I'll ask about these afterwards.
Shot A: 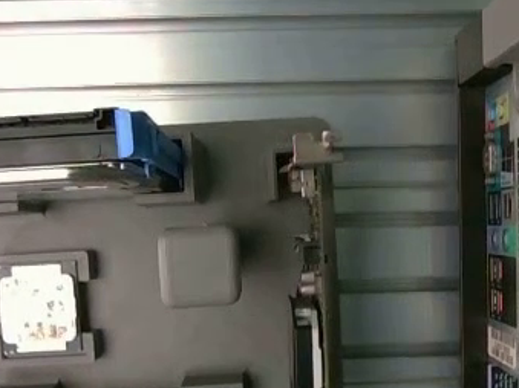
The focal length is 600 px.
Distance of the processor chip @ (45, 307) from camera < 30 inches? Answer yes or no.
yes
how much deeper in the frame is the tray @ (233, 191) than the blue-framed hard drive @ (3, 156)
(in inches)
5.9
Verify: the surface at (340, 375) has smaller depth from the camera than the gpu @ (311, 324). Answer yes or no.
no
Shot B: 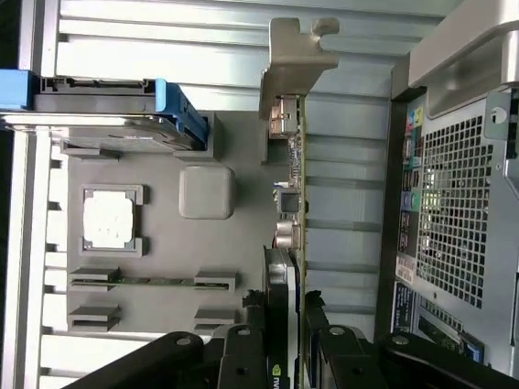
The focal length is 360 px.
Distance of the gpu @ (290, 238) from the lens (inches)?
6.2
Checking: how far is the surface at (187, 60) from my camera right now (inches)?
13.4
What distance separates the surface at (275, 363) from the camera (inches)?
5.3
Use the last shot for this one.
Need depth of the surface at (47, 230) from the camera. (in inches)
13.6
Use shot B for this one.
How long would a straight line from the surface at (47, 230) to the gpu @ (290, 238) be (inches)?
11.3
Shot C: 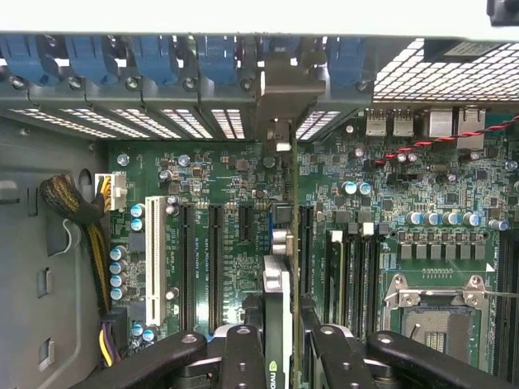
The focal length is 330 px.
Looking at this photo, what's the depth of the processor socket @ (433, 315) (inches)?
9.0
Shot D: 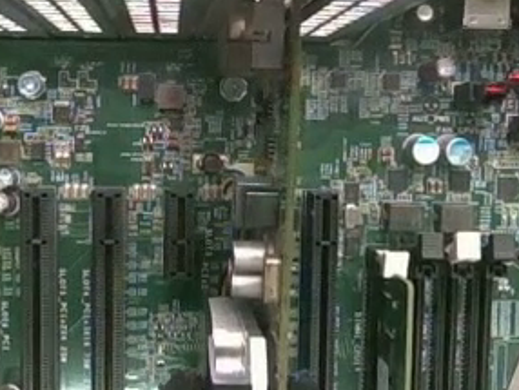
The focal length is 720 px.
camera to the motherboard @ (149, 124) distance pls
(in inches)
8.2
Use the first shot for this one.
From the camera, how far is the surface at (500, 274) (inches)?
12.9
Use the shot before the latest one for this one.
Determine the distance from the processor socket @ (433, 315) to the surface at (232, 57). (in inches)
8.8
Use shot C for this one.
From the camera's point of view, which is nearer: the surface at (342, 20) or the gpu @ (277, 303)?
surface at (342, 20)
